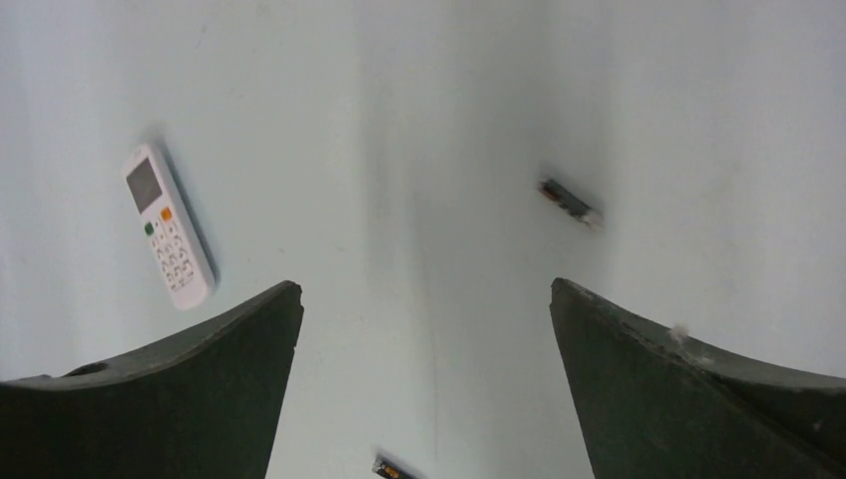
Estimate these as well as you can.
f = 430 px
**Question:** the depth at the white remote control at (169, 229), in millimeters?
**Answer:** Close to 351 mm.

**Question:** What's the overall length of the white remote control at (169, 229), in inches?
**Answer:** 5.7 in end to end.

